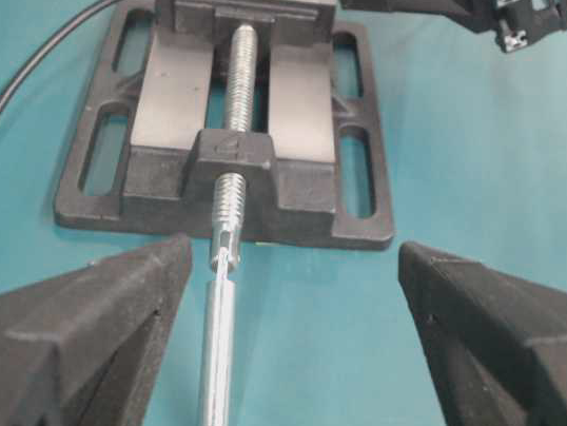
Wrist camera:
Need depth of the surface at (158, 52) from the camera. [inches] -> approximately 14.6 inches
Depth of the surface at (117, 30) from the viewer (inches)? -> approximately 16.3 inches
distance from camera to the surface at (98, 284) (inches)? -> approximately 4.5 inches
Tell me which of the surface at (314, 159) and the surface at (54, 86) sits nearer to the lens. -> the surface at (314, 159)
which one is more distant the surface at (161, 78) or the surface at (458, 392) -> the surface at (161, 78)
Based on this photo, what's the distance between the surface at (117, 30) and the surface at (98, 284) (inches)? -> approximately 13.1 inches
Estimate the distance that separates the surface at (54, 86) and the surface at (458, 392). [inches] -> approximately 12.7 inches
